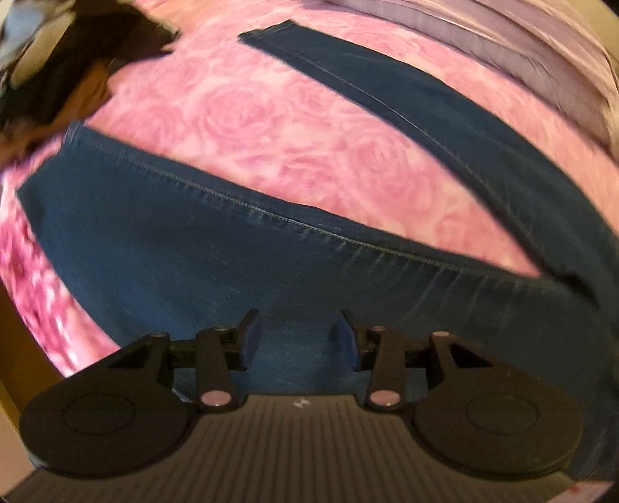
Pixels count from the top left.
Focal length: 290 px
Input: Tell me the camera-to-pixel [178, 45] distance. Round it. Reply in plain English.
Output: Close to 36 centimeters.
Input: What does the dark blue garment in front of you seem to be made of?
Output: It seems to be made of denim.
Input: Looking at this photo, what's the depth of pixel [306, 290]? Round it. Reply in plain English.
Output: 18 centimeters from the camera.
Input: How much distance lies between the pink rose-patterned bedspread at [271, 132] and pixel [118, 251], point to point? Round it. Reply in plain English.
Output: About 18 centimeters, straight-line.
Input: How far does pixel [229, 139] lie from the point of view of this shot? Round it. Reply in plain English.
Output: Estimated at 26 centimeters.
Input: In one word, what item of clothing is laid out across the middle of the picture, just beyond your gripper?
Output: Pants
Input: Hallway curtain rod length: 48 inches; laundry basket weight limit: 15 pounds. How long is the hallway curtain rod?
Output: The hallway curtain rod is 48 inches long.
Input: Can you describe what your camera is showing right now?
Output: A pair of dark blue pants is spread out on a pink rose-patterned cover, with my black gripper at the bottom and a pile of fabric at the upper left.
